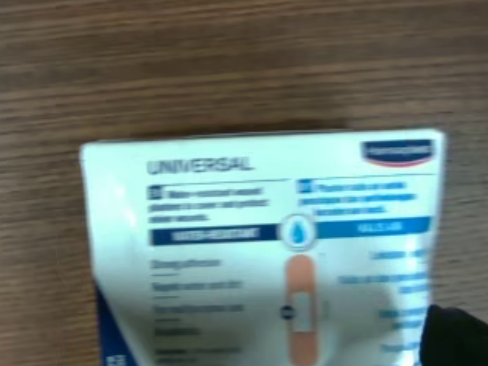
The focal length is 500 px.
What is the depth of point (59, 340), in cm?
14.7
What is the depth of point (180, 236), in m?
0.11
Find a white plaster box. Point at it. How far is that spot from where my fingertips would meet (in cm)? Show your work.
Where the fingertips would meet: pixel (198, 328), depth ≈ 9.5 cm
White plaster box: pixel (267, 261), depth ≈ 10.8 cm
Forward = object depth - fingertip depth = 10.8 - 9.5 = 1.3 cm
Right of the fingertips ≈ 1.5 cm
Down from the fingertips ≈ -1.0 cm
Straight-line distance = √(forward² + right² + down²) = √(1.3² + 1.5² + (-1.0)²) = 2.2 cm
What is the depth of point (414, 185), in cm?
10.8
